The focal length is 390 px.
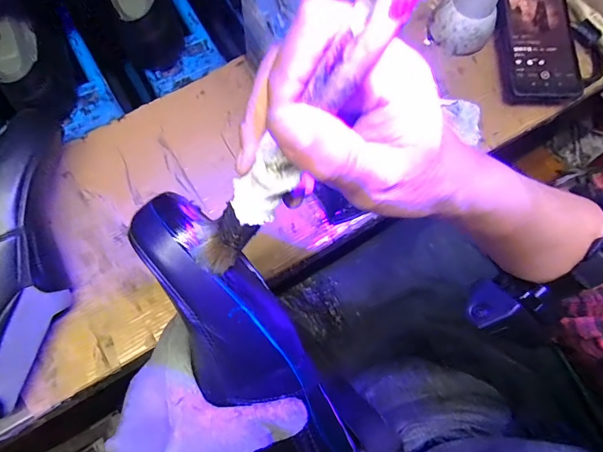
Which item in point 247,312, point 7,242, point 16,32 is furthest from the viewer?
point 16,32

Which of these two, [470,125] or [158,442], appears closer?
[158,442]

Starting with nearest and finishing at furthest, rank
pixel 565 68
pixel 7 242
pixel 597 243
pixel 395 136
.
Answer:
pixel 395 136
pixel 597 243
pixel 7 242
pixel 565 68

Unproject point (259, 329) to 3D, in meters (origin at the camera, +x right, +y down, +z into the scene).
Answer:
(-0.024, 0.058, 0.212)

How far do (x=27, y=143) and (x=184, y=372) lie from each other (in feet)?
0.851

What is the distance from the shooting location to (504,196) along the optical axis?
21.0cm

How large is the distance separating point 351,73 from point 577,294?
225mm

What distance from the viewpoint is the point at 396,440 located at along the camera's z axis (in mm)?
345

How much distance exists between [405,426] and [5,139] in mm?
436

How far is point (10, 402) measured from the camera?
314mm

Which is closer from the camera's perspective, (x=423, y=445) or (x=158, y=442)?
(x=158, y=442)

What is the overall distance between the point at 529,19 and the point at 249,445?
51.9 centimetres

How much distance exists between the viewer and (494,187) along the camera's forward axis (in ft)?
0.684

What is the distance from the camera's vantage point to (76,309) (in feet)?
1.193

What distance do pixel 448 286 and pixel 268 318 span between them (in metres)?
0.324

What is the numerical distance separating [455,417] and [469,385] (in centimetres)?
7.8

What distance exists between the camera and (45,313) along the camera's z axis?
1.091ft

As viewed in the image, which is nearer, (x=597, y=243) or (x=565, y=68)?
(x=597, y=243)

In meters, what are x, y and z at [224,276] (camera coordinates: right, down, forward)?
(-0.040, 0.027, 0.199)

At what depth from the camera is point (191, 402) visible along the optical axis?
0.742ft

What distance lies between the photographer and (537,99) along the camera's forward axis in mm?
448

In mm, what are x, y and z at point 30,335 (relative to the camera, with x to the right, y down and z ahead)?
(-237, 97, 324)

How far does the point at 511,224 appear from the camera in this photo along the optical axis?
213 mm
